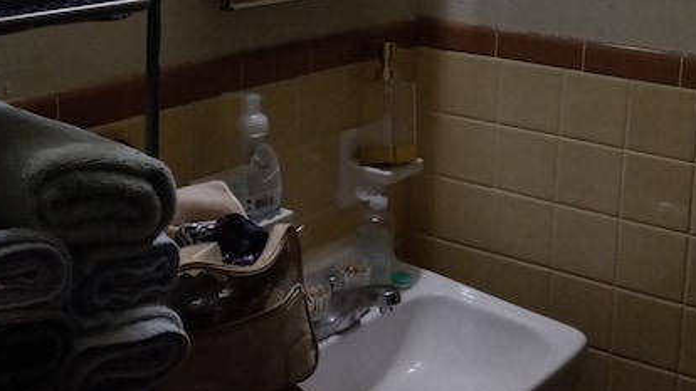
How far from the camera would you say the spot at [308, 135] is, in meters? 1.88 metres
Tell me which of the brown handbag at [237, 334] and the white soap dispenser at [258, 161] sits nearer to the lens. the brown handbag
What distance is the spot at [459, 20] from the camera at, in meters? 2.06 metres
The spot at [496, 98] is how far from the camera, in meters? 2.02 metres
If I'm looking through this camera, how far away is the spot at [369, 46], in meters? 1.99 metres
